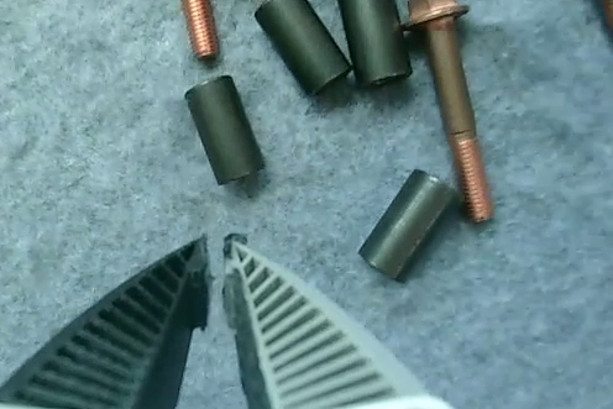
Give me the width of the loose sleeve seen at x=225, y=131, please. Give it in cm. Answer in JSON.
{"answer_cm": 1.8}
From this vantage point, how far off is the loose sleeve seen at x=225, y=131 in cm? Answer in JSON.
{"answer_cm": 18.7}
Guess the length of the loose sleeve seen at x=225, y=131. Give it in cm. Answer in JSON.
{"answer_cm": 3.5}
